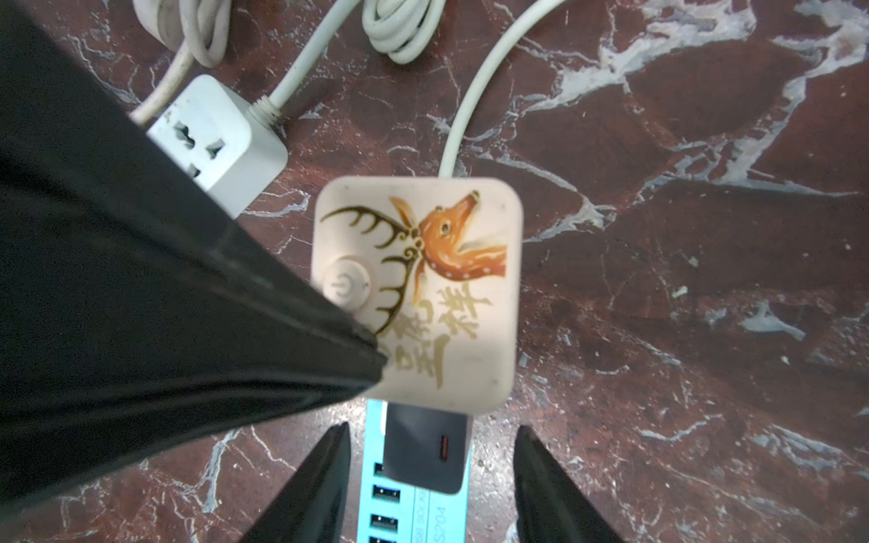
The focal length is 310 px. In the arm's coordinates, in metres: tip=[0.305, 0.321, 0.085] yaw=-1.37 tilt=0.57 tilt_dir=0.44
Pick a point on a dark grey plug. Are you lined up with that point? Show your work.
Dark grey plug: at (425, 450)
Spot straight below the gripper: (431, 432)
Offset right in the image ≈ -0.002 m
Offset up in the image ≈ -0.006 m
Image right, in the arm's axes = (cos(yaw), sin(yaw)) = (cos(-1.37), sin(-1.37)) = (0.199, -0.980)
Image up, in the arm's axes = (-sin(yaw), cos(yaw)) = (0.980, 0.199)
Move = offset right × image right + offset up × image up = -0.002 × (0.199, -0.980) + (-0.006) × (0.980, 0.199) = (-0.006, 0.001) m
Goal = tip + move = (0.305, 0.321) + (-0.006, 0.001) = (0.299, 0.322) m
Distance to move = √((-0.006)² + 0.001²) = 0.006 m
Lined up (within 0.02 m)? 0.006 < 0.02, so yes
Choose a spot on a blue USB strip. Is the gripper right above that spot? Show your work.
Blue USB strip: at (408, 513)
Spot straight below the gripper: (431, 432)
Offset right in the image ≈ -0.016 m
Offset up in the image ≈ -0.049 m
Image right, in the arm's axes = (cos(yaw), sin(yaw)) = (cos(-1.37), sin(-1.37)) = (0.199, -0.980)
Image up, in the arm's axes = (-sin(yaw), cos(yaw)) = (0.980, 0.199)
Move = offset right × image right + offset up × image up = -0.016 × (0.199, -0.980) + (-0.049) × (0.980, 0.199) = (-0.051, 0.006) m
Goal = tip + move = (0.305, 0.321) + (-0.051, 0.006) = (0.254, 0.327) m
Distance to move = √((-0.051)² + 0.006²) = 0.051 m
Lined up (within 0.02 m)? 0.051 ≥ 0.02, so no
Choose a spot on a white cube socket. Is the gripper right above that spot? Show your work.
White cube socket: at (221, 140)
Spot straight below the gripper: (431, 432)
Offset right in the image ≈ -0.116 m
Offset up in the image ≈ 0.117 m
Image right, in the arm's axes = (cos(yaw), sin(yaw)) = (cos(-1.37), sin(-1.37)) = (0.199, -0.980)
Image up, in the arm's axes = (-sin(yaw), cos(yaw)) = (0.980, 0.199)
Move = offset right × image right + offset up × image up = -0.116 × (0.199, -0.980) + 0.117 × (0.980, 0.199) = (0.092, 0.137) m
Goal = tip + move = (0.305, 0.321) + (0.092, 0.137) = (0.397, 0.458) m
Distance to move = √(0.092² + 0.137²) = 0.165 m
Lined up (within 0.02 m)? 0.165 ≥ 0.02, so no
